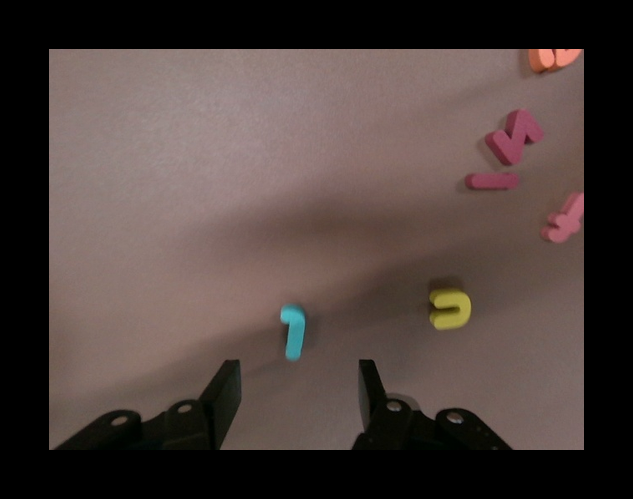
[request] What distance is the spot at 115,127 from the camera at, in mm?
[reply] 164 mm
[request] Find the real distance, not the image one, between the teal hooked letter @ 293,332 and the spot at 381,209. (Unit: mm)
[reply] 89 mm
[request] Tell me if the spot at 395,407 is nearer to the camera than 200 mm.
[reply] yes
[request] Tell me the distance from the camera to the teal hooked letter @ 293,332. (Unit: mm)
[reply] 192 mm
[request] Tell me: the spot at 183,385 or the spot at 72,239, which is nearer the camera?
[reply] the spot at 72,239
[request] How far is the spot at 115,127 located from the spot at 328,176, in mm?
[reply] 113 mm
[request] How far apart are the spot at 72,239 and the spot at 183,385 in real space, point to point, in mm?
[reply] 106 mm
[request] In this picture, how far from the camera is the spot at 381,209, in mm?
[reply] 187 mm
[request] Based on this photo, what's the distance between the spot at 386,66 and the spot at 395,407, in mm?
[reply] 164 mm
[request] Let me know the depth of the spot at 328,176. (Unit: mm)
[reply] 180 mm
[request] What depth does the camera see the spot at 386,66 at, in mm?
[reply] 170 mm
